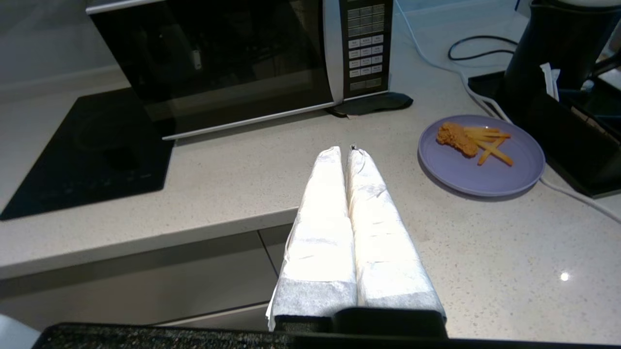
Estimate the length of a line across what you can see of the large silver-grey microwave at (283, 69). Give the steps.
True span ≈ 48.6 cm
Edge pixels: (122, 69), (388, 69)
Apparent span = 388 - 122 = 266 px
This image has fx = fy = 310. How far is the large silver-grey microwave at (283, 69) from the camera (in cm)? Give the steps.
Distance from the camera = focal length · true span / apparent span = 310 · 48.6 / 266 = 56.6 cm
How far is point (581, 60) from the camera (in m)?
0.517
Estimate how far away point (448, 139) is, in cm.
57.0
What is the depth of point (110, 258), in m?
0.545
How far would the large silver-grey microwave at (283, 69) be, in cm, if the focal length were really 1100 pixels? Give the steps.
Distance from the camera = focal length · true span / apparent span = 1100 · 48.6 / 266 = 201.0 cm
